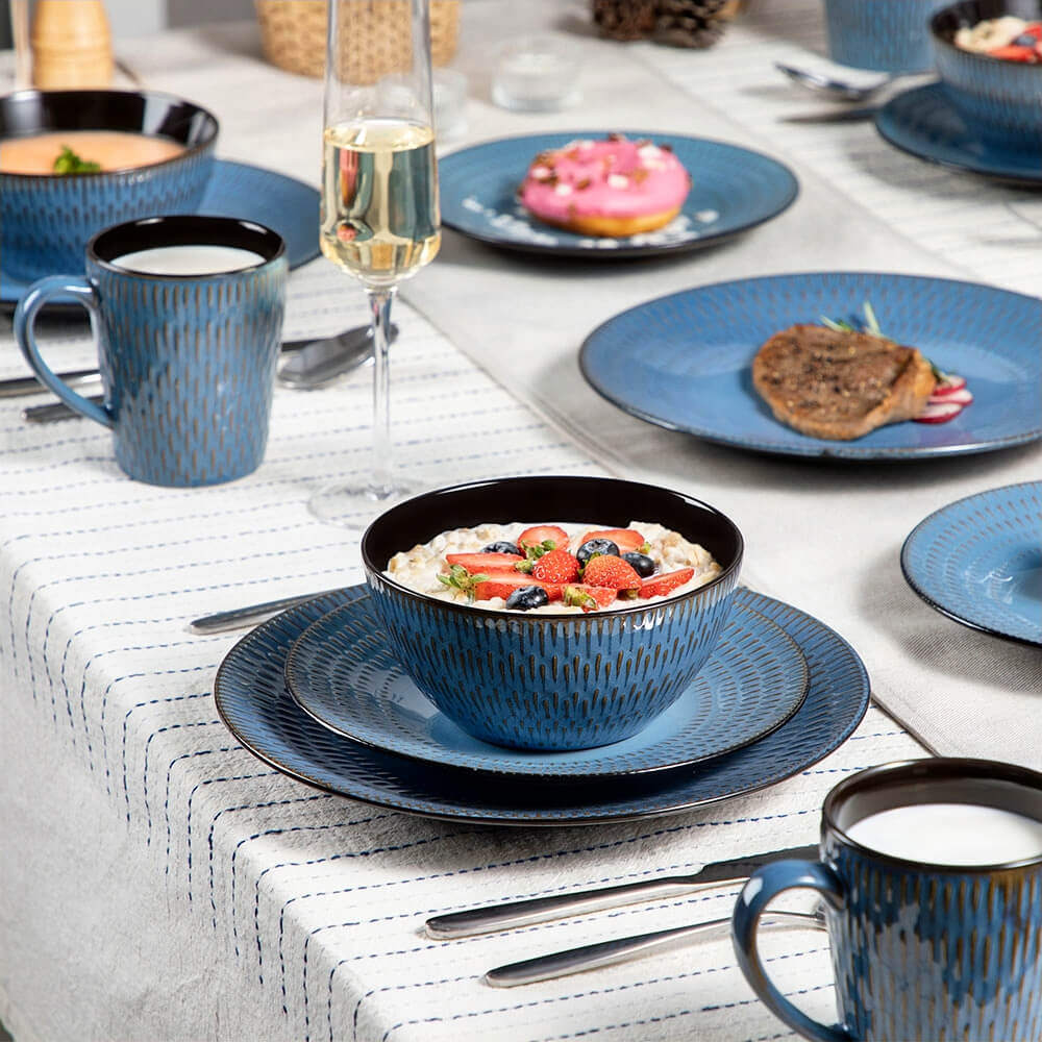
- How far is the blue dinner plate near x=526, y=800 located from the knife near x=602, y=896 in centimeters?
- The distance is about 5.4 centimetres.
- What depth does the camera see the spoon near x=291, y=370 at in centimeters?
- Roughly 142.4 centimetres.
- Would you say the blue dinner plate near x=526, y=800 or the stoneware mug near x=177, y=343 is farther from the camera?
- It would be the stoneware mug.
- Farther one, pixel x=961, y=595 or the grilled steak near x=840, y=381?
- The grilled steak near x=840, y=381.
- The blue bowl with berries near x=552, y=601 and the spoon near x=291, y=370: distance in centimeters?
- It's about 46.3 centimetres.
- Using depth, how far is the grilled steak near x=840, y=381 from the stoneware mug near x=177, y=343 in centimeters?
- Straight line: 33.6 centimetres.
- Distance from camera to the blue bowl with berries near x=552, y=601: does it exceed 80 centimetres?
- yes
